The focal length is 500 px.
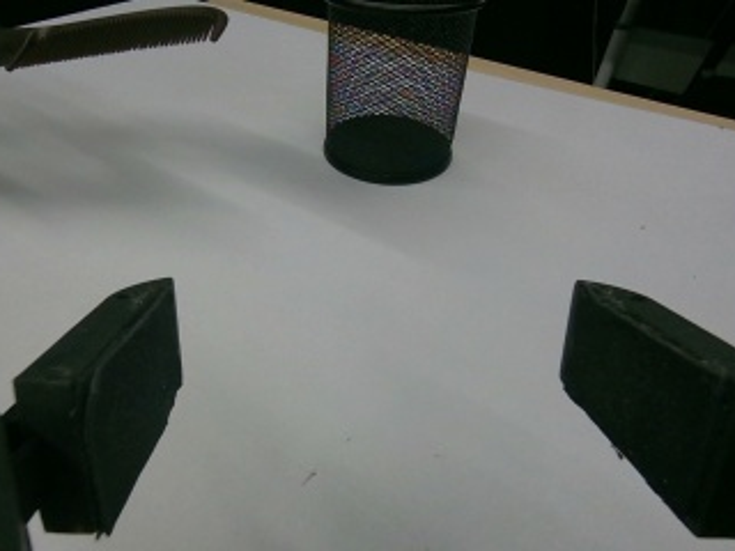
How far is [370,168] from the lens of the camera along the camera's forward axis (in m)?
0.297

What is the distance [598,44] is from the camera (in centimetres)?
163.5

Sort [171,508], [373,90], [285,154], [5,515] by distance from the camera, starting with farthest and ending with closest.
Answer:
[285,154]
[373,90]
[171,508]
[5,515]

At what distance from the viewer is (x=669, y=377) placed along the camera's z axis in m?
0.075

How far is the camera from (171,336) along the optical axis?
8.7 cm

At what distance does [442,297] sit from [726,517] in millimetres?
167

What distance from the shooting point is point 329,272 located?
0.799 ft

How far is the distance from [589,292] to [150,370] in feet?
0.251

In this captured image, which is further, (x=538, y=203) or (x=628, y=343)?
(x=538, y=203)

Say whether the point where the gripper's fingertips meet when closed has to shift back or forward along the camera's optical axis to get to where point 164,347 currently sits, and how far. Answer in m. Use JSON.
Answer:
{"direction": "back", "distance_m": 0.030}

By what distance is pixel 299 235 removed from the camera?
0.862 feet

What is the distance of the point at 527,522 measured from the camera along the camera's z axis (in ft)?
0.539

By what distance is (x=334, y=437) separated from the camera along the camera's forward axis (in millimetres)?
179

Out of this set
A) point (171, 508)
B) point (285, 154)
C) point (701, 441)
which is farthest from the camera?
point (285, 154)

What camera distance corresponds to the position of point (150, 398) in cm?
7.8

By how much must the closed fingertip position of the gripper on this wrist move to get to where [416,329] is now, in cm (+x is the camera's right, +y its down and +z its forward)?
(2.1, 1.7, 10.8)

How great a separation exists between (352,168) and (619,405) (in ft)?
0.781

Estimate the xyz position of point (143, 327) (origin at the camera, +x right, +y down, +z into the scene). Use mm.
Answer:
(-35, 8, 75)

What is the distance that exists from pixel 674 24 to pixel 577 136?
57.85 inches

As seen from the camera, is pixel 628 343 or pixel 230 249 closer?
pixel 628 343

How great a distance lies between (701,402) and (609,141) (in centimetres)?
33.8

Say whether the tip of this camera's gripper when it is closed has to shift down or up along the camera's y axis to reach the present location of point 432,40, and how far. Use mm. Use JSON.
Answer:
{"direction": "up", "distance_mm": 122}

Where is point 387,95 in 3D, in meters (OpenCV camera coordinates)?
(0.010, -0.096, 0.266)

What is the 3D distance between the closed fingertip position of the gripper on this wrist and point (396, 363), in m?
0.098

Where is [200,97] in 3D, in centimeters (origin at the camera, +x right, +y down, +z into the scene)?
(-13.0, -13.9, 37.9)

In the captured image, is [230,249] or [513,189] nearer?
[230,249]

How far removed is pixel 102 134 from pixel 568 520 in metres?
0.343
